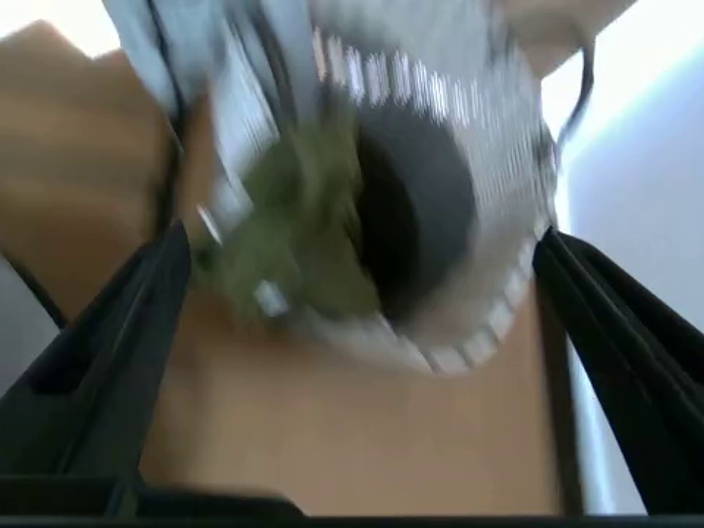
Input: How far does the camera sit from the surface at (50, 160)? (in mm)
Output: 706
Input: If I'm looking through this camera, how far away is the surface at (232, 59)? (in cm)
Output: 36.1
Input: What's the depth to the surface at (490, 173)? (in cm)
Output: 57.9
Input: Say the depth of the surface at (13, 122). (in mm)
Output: 707
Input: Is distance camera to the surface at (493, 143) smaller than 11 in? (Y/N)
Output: N
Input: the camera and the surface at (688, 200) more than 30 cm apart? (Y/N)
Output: Y
